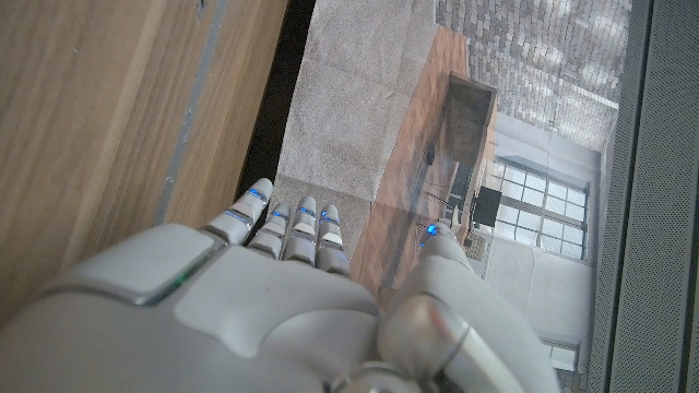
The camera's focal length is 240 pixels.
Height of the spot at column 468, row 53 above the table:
39.5cm
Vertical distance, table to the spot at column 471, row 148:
44.8cm
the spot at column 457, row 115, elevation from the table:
40.0cm
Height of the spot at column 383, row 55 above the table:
21.2cm
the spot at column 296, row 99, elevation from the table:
6.9cm
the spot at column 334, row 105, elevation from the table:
14.0cm
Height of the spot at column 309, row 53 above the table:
7.1cm
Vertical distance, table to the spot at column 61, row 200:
0.0cm
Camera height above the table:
12.6cm
